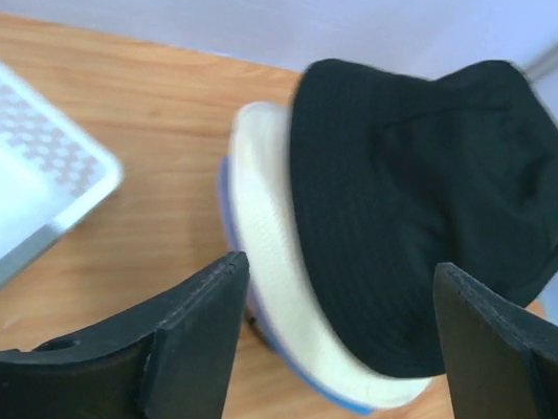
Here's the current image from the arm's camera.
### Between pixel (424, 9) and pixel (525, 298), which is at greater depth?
Pixel (424, 9)

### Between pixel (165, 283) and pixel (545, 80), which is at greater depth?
Pixel (545, 80)

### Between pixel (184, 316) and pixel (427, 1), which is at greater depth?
Pixel (427, 1)

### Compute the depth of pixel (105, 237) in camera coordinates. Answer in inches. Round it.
16 inches

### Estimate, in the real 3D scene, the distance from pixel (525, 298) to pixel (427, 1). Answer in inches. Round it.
17 inches

